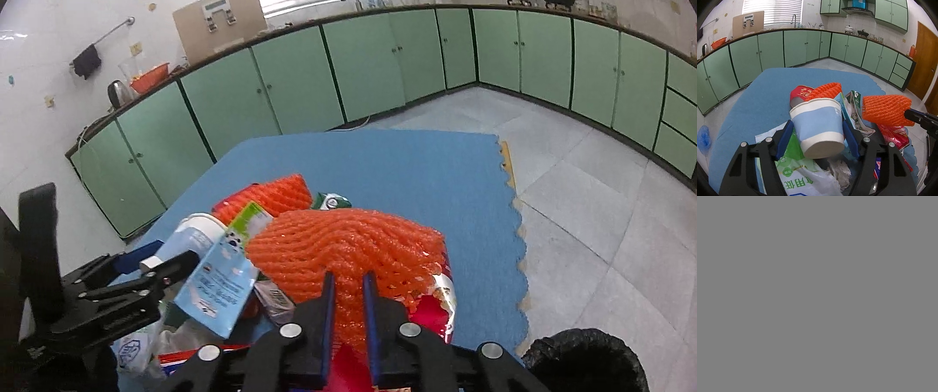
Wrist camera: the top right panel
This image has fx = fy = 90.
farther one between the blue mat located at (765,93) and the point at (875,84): The point at (875,84)
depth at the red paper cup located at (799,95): 20.8 cm
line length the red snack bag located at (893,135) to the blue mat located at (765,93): 38.4 cm
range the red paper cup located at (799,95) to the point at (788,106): 5.7 cm
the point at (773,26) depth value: 123.9 cm
